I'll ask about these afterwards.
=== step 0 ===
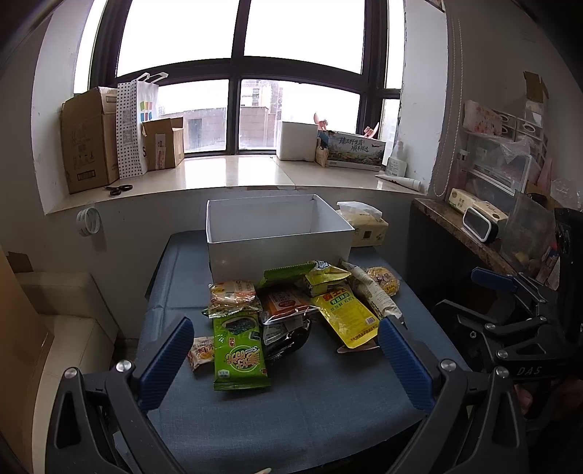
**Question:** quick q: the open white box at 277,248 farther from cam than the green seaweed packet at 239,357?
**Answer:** Yes

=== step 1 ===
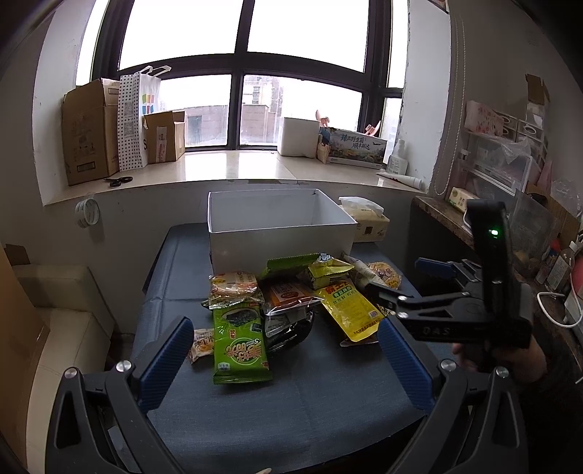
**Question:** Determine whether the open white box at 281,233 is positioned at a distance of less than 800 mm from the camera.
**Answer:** Yes

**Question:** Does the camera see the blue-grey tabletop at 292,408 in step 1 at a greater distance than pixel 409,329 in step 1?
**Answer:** Yes

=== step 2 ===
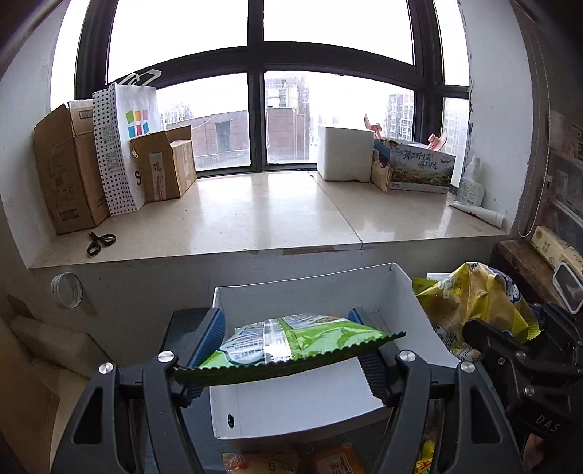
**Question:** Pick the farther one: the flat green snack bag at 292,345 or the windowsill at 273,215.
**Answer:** windowsill

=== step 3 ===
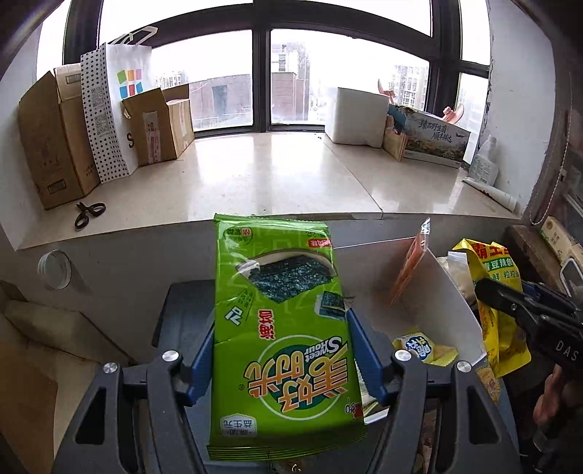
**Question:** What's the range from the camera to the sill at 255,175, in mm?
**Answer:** 421

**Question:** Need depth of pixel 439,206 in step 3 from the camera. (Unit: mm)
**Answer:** 370

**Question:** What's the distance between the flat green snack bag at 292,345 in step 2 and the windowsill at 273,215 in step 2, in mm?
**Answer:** 422

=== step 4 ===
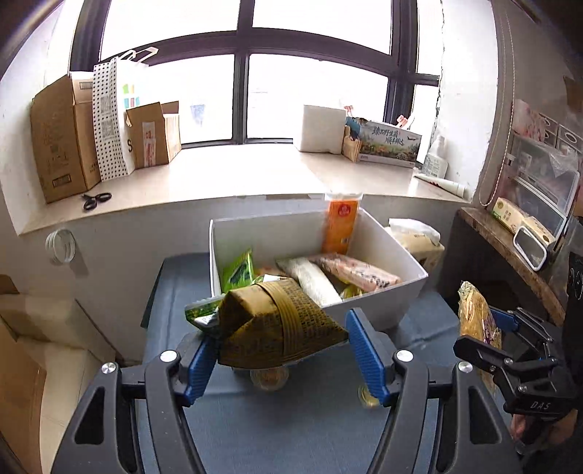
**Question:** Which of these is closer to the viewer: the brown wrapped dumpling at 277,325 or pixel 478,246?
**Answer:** brown wrapped dumpling at 277,325

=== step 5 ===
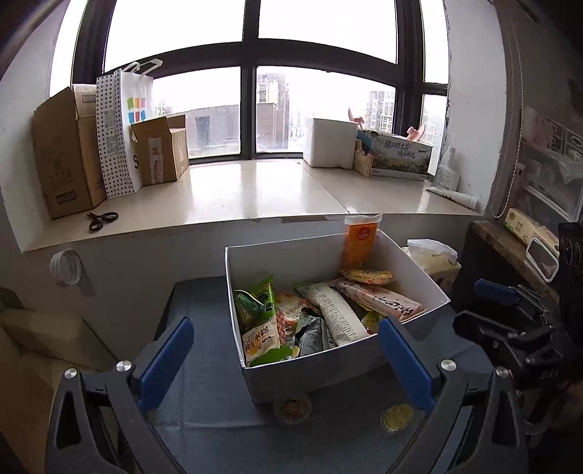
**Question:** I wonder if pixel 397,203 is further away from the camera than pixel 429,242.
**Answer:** Yes

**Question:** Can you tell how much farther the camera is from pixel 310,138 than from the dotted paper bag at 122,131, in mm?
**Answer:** 279

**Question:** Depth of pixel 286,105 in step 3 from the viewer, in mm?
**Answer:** 691

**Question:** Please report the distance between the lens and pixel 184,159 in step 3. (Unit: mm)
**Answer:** 514

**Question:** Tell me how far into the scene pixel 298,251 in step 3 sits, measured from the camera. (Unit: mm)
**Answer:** 131

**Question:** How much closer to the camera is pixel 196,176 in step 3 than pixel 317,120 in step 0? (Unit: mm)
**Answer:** 537

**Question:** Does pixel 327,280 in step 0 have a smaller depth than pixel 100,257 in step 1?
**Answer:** Yes

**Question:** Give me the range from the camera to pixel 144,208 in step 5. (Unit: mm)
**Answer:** 456

